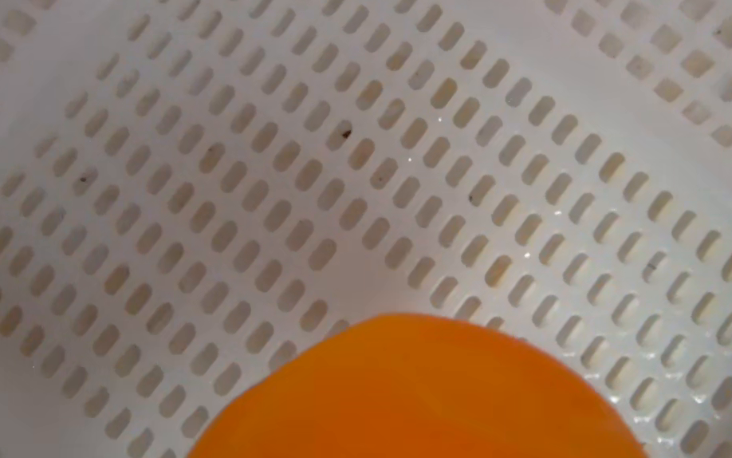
- How far into the scene is point [115, 57], counting from the camera? Roughly is fine.
- Approx. 188 millimetres.
- Say the depth of point [554, 289]. Roughly is fine.
- Approx. 167 millimetres.
- What's the distance to point [594, 242] from the camera position? Roughly is fine.
- Approx. 165 millimetres.
